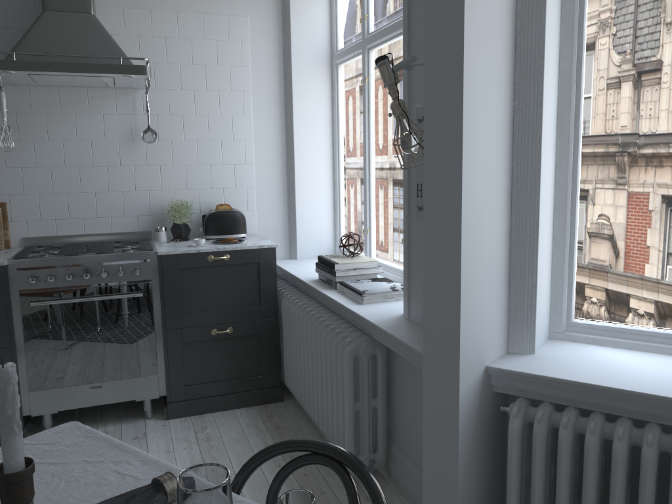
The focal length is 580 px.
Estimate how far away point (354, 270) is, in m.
3.364
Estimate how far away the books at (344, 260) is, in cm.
338.4
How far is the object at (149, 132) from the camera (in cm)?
377.4
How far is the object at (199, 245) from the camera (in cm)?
361.5
